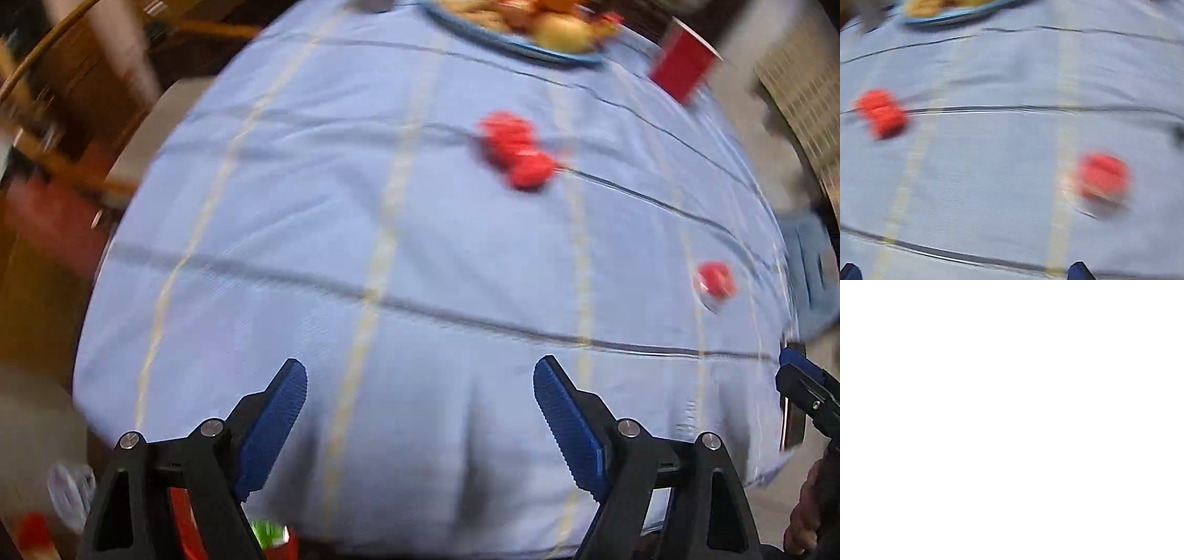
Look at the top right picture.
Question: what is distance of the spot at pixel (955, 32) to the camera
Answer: approximately 42.6 cm

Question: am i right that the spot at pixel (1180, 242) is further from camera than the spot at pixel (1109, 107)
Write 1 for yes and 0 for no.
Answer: 0

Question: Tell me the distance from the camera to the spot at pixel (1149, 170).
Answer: approximately 22.9 cm

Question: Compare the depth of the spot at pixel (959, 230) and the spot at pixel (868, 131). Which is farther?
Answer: the spot at pixel (868, 131)

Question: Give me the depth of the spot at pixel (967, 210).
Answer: approximately 23.6 cm

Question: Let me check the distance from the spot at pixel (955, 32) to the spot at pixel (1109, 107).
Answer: approximately 27.9 cm

